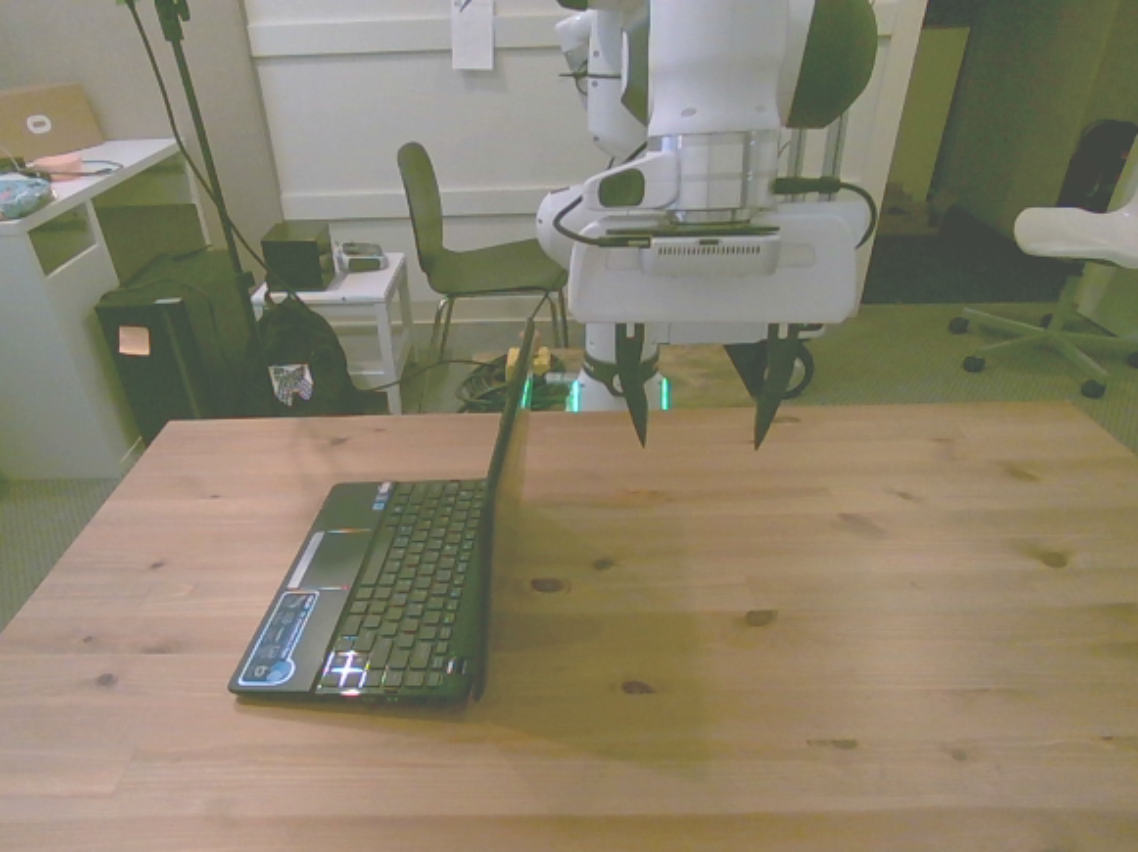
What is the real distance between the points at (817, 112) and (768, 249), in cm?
12.7
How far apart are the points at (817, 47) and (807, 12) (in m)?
0.024
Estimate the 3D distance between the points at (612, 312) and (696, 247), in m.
0.073
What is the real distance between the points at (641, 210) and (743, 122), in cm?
8.1
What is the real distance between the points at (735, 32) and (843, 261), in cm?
16.0
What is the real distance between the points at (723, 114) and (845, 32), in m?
0.134
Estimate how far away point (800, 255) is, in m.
0.521
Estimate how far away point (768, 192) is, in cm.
50.2
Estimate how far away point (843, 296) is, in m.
0.522
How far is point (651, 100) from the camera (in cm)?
53.7
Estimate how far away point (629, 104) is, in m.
0.564
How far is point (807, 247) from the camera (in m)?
0.518
